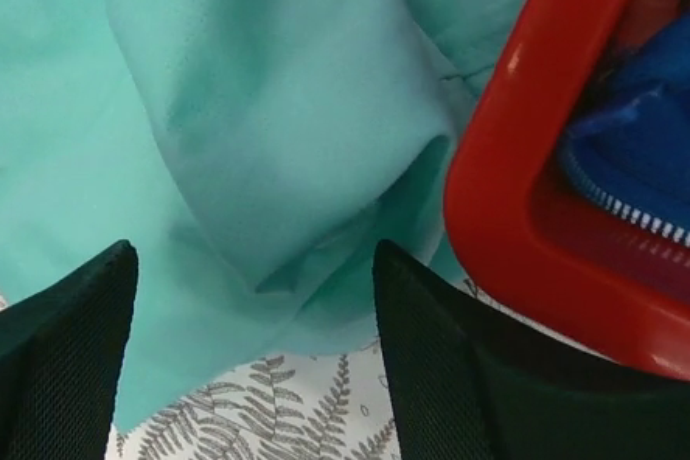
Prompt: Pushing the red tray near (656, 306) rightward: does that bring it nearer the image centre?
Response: no

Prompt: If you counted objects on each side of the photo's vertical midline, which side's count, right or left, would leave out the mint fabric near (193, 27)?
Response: right

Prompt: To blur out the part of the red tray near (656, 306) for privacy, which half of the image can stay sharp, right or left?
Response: left

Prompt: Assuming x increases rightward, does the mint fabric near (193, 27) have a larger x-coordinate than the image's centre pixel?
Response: no

